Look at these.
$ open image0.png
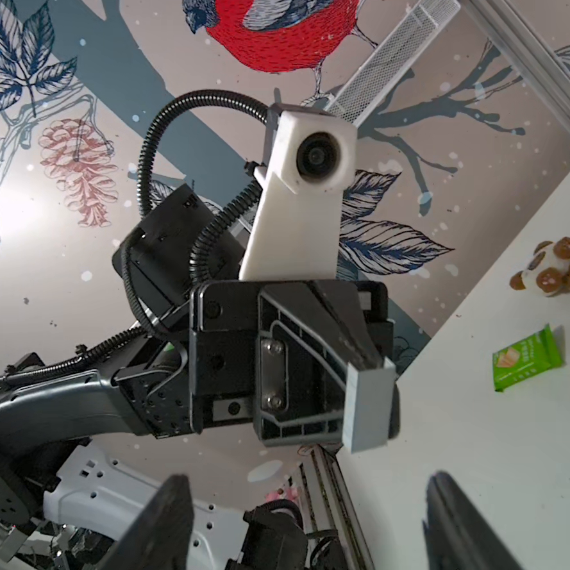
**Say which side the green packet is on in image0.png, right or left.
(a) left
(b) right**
b

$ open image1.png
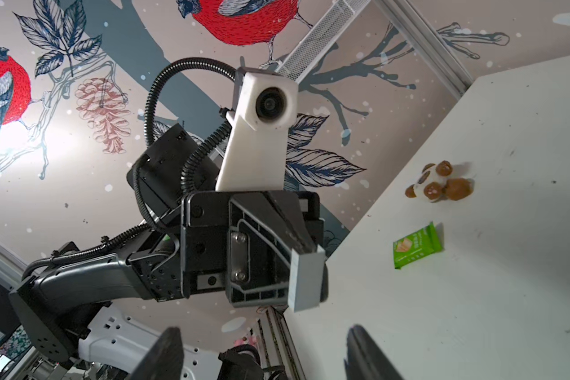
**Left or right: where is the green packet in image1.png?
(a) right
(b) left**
a

